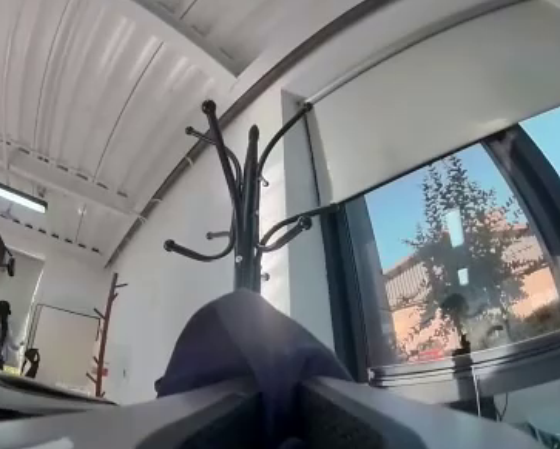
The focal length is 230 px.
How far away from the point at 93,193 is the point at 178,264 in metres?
1.830

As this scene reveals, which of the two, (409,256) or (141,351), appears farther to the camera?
(141,351)

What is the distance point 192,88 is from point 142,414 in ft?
6.269

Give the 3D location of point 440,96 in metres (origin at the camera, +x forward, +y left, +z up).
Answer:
(0.766, -0.612, 0.524)

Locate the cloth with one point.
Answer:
(246, 335)

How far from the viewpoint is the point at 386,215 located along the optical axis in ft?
2.654

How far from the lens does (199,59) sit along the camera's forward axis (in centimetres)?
125.1

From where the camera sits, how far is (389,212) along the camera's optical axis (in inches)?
31.74

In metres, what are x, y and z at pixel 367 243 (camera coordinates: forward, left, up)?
(0.823, -0.323, -0.063)

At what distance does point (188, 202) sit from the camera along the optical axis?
154.7cm

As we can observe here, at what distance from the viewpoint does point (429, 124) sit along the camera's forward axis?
0.752 meters

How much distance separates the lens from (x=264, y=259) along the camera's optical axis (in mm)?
732

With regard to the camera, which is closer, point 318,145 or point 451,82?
point 451,82

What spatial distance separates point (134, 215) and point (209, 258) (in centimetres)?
256.5

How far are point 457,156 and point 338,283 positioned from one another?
2.040 ft

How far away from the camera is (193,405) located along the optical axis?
64mm

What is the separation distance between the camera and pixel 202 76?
4.879 ft

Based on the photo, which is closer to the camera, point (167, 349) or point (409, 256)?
point (409, 256)
